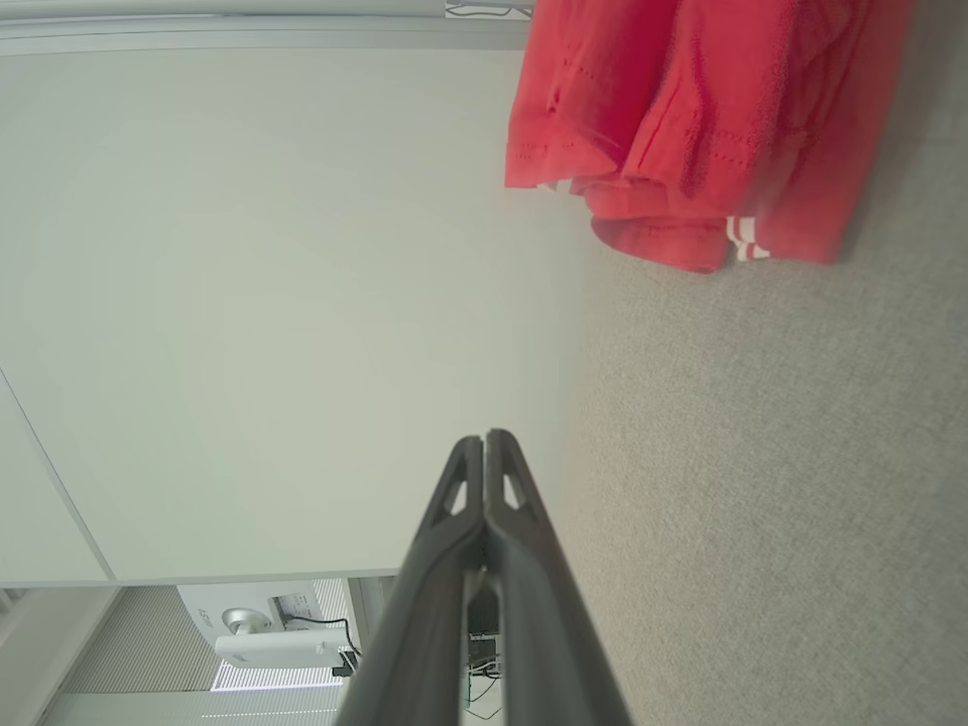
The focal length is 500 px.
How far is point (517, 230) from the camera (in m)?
0.78
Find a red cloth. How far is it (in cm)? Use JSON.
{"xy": [699, 104], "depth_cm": 14.0}
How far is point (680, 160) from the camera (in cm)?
14.2
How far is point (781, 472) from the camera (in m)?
0.18
